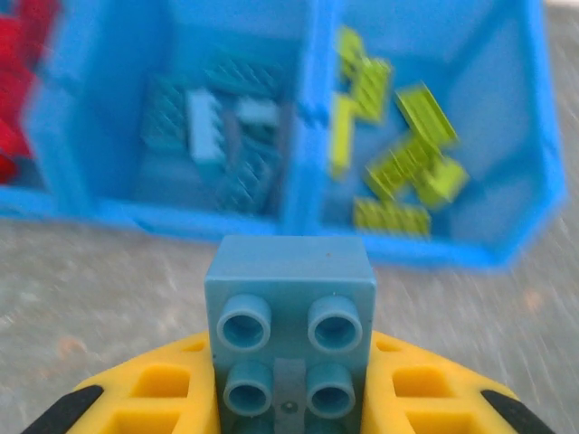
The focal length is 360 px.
(1) How far is the point at (111, 206) from where the picture was taken?
Solution: It's 247 millimetres away.
(2) Depth estimate for the point at (554, 62), please.
Solution: The depth is 379 millimetres.
(3) From the camera, how far is the point at (455, 321)?
Solution: Approximately 294 millimetres.
(4) Find the distance between the point at (107, 294) and the camera.
Solution: It's about 284 millimetres away.
